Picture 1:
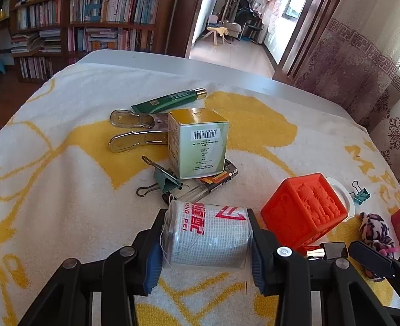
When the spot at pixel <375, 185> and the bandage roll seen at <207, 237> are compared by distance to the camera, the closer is the bandage roll seen at <207, 237>.
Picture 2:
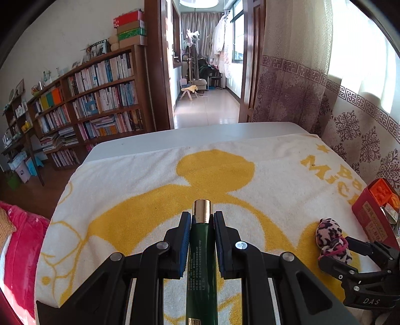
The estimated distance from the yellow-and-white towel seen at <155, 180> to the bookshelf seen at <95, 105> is 52.1 in.
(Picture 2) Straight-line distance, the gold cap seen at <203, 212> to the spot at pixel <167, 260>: 2.2 in.
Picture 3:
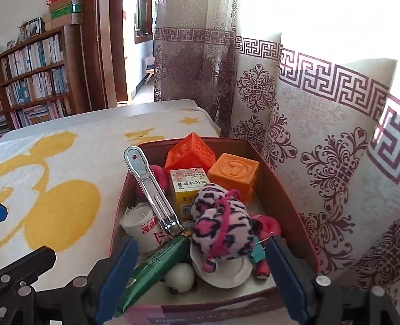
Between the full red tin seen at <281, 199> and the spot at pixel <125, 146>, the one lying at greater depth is the spot at pixel <125, 146>.
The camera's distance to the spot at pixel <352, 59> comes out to 7.2 in.
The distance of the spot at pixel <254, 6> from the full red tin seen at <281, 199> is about 19.8 in.
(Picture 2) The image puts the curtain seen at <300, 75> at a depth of 14.9 in.
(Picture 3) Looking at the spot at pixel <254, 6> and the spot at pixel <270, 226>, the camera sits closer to the spot at pixel <270, 226>.
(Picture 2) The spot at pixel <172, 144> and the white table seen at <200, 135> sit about 3.4 in from each other.
